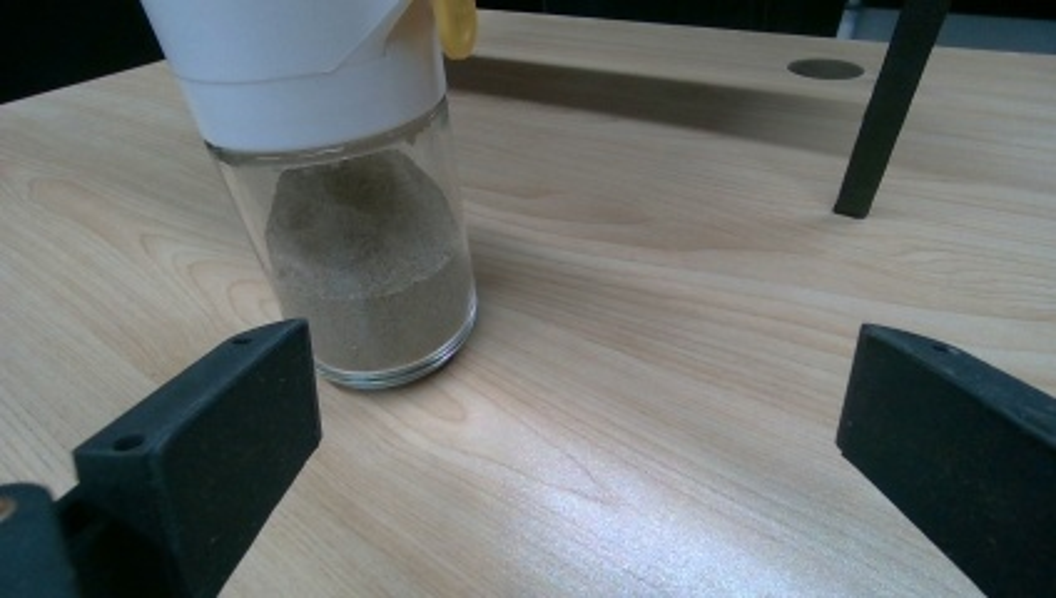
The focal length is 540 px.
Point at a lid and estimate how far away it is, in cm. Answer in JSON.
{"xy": [305, 75], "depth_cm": 10.7}
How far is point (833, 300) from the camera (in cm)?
19.1
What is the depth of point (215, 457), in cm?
6.6
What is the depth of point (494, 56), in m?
0.439
